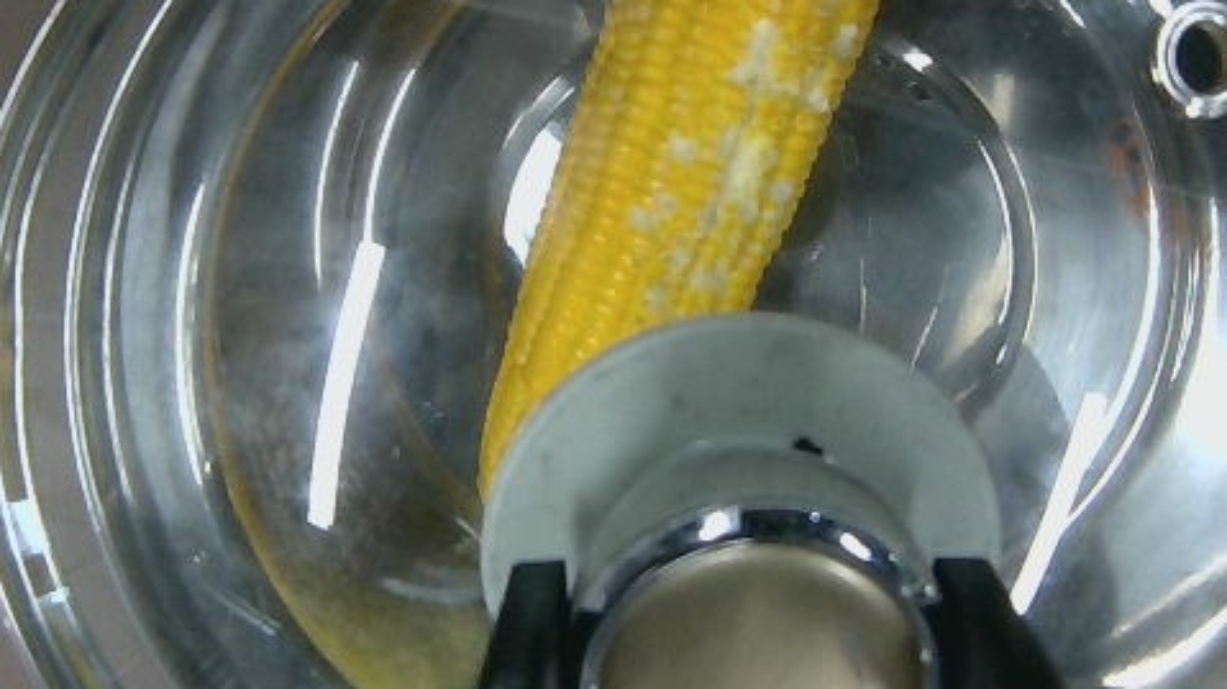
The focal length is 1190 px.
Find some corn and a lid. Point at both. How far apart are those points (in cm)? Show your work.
Corn: pixel (744, 3), depth ≈ 22.0 cm
Lid: pixel (1143, 183), depth ≈ 25.5 cm
Difference across the image ≈ 9.4 cm
Depth difference = 25.5 - 22.0 = 3.5 cm
Total distance = sqrt(difference across the image^2 + depth difference^2) = sqrt(9.4^2 + 3.5^2) = 10.0 cm
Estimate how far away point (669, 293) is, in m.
0.233
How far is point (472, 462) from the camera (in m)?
0.288
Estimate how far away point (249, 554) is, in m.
0.223
